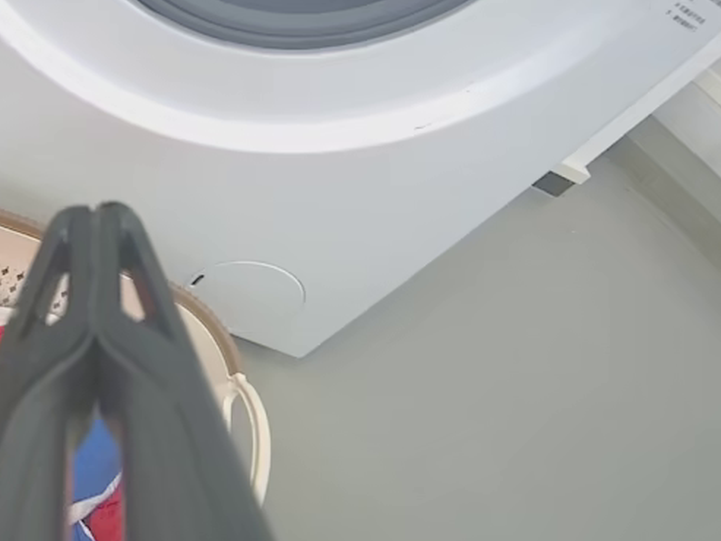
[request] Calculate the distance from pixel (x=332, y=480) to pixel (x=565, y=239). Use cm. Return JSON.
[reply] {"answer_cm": 80.2}
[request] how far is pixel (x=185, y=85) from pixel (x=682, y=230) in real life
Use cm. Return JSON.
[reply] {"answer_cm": 152.6}
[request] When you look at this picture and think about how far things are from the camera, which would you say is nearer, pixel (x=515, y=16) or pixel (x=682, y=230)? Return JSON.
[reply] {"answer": "pixel (x=515, y=16)"}
